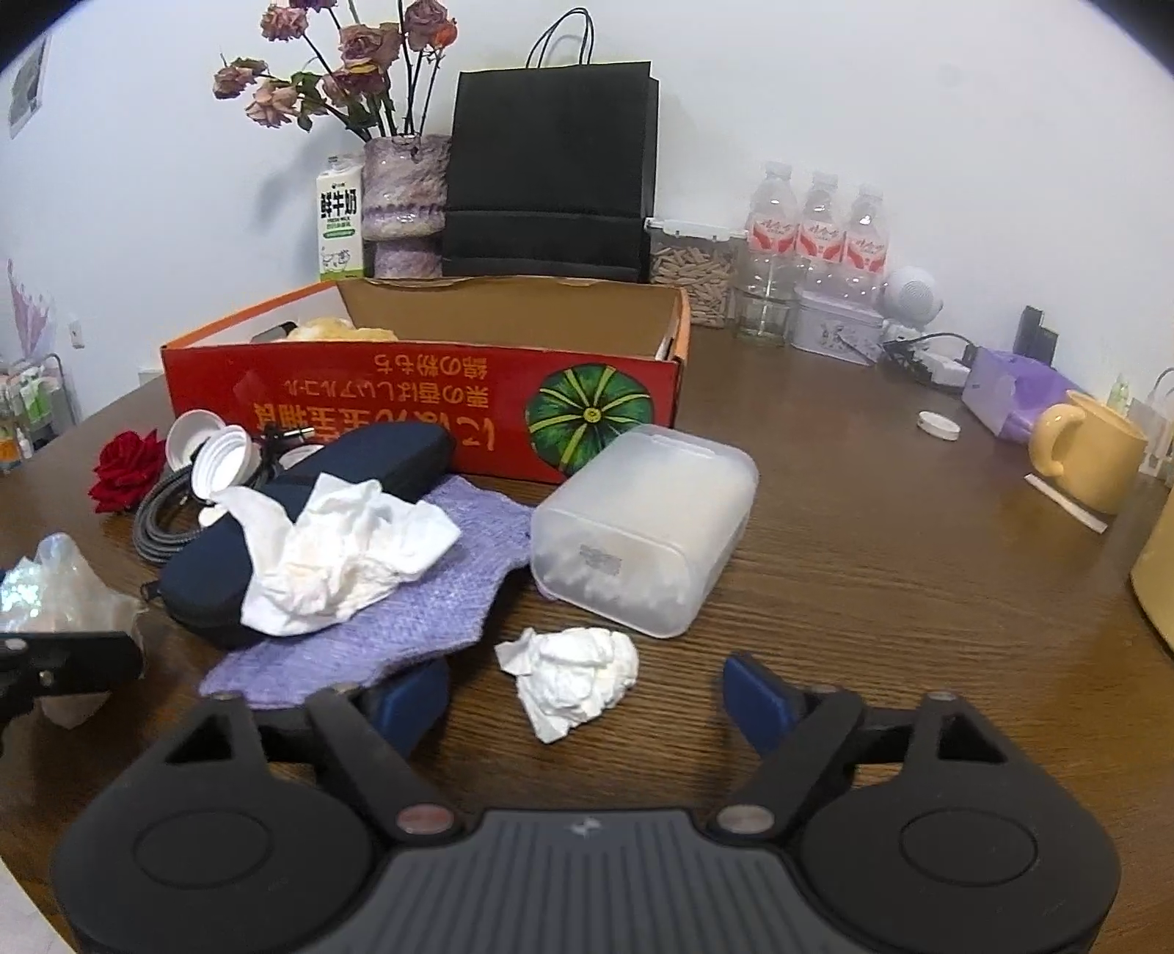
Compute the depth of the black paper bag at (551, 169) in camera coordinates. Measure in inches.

I'd estimate 21.3 in.

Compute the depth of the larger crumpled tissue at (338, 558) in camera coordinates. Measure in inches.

I'd estimate 6.0 in.

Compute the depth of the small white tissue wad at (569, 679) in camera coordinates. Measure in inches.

I'd estimate 6.0 in.

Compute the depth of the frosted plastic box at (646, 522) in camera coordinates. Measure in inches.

I'd estimate 7.3 in.

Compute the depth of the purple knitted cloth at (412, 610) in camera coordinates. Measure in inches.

I'd estimate 5.8 in.

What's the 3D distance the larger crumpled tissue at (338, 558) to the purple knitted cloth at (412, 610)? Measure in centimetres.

Just about 2.9 cm.

